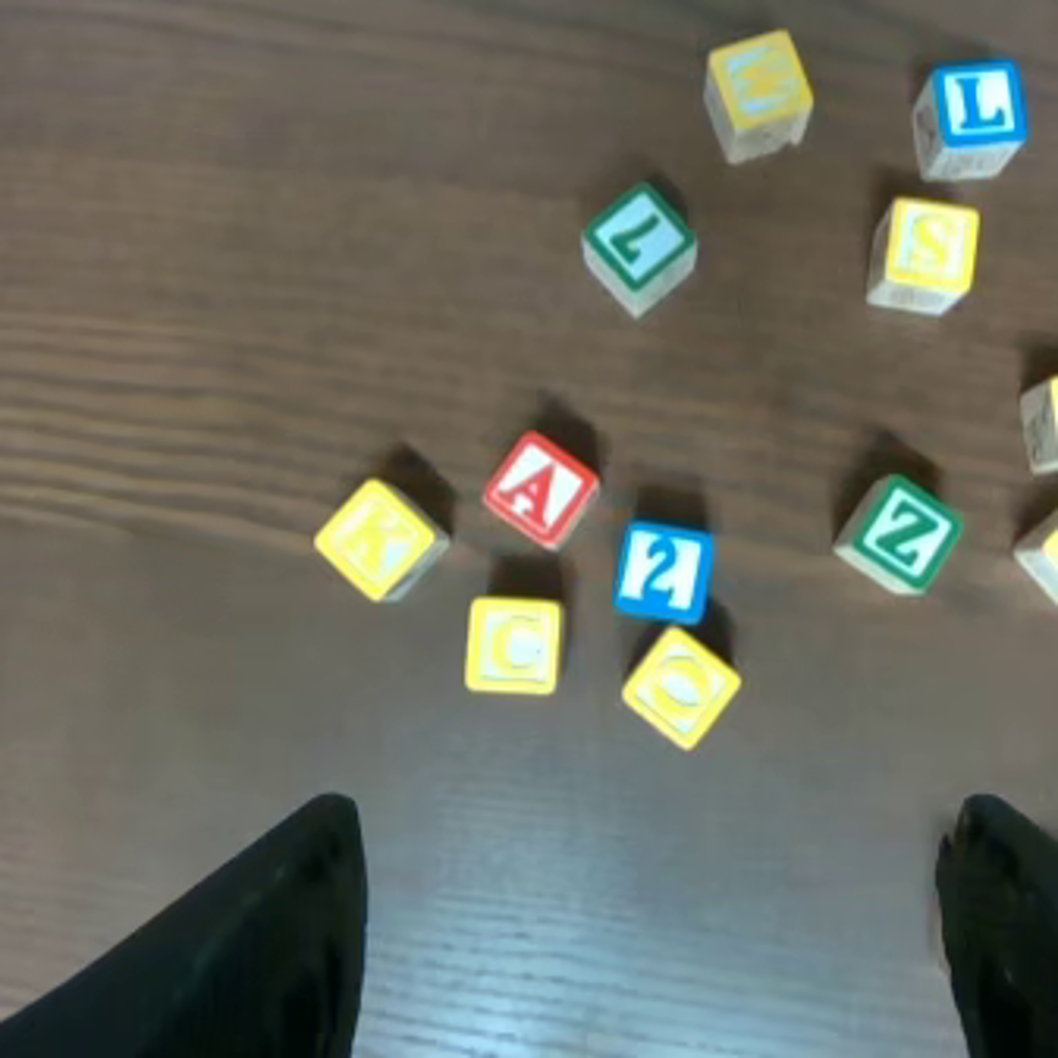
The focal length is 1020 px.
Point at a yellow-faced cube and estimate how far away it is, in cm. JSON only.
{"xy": [682, 682], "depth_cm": 33.6}
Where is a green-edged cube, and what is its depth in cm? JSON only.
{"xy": [899, 538], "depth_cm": 34.1}
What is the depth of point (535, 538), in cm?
34.1
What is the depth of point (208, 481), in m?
0.37
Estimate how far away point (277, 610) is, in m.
0.37
